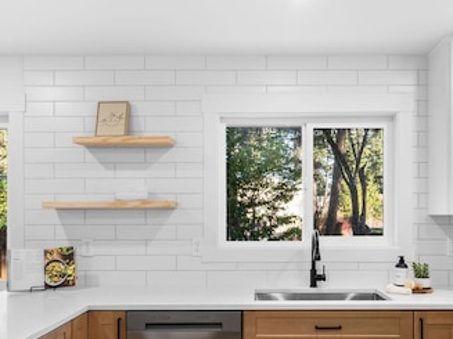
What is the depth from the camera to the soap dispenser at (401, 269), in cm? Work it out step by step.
Opposite edges: (400, 255), (399, 286)
Real size across the line of sight ≈ 18.5 cm
Size in the image = √((400 − 399)² + (286 − 255)²) = 31 px
Focal length ≈ 540 px
Distance from the camera = focal length × real size / size in the image = 540 × 18.5 / 31 = 322.3 cm
